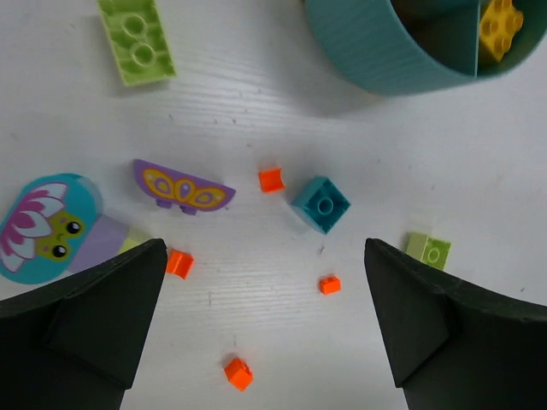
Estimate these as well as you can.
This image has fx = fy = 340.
If a crop mistakenly cut the green brick at (132,21) out of the photo, which half was kept, left or right?
A. left
B. right
B
To bring the yellow lego at (502,20) into the middle of the view after focusing on the green brick at (132,21), should I tell the operator to pan right or left?
A. left
B. right
B
If the arm must stay on the far side of the orange lego at (238,371) from the yellow lego at (502,20), which side of the orange lego at (238,371) should it be on, left or right?
A. left
B. right
A
If a level laser beam moves upward across the image from its bottom, which of the orange lego at (238,371) or the yellow lego at (502,20) does it cross first?
A. the orange lego
B. the yellow lego
A
